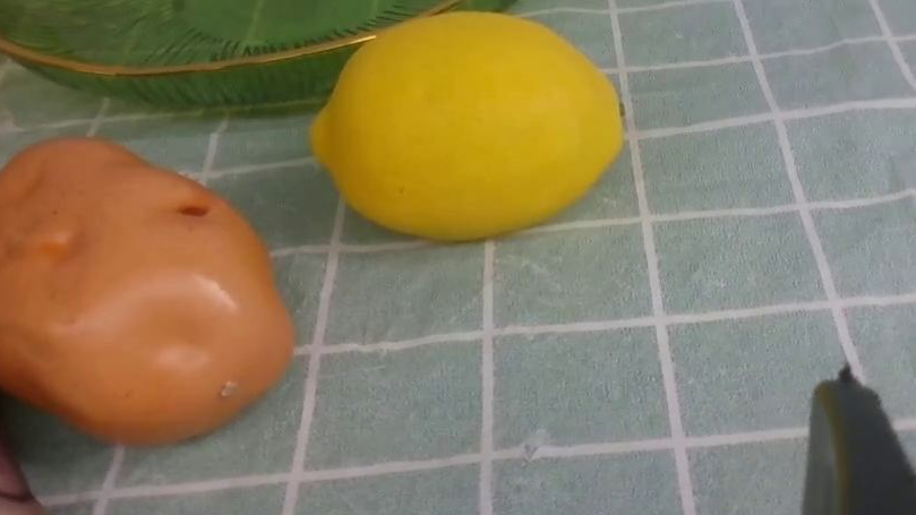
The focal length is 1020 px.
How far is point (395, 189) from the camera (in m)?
0.29
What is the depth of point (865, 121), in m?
0.34
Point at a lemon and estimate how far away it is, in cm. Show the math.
Position in the image: (469, 121)
Edge pixels: (317, 158), (616, 92)
Apparent size = √((616 - 317)² + (158 - 92)²) = 306 px
Real size ≈ 9.0 cm
Depth = focal length · real size / apparent size = 1020 · 9.0 / 306 = 30.0 cm
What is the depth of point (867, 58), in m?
0.36
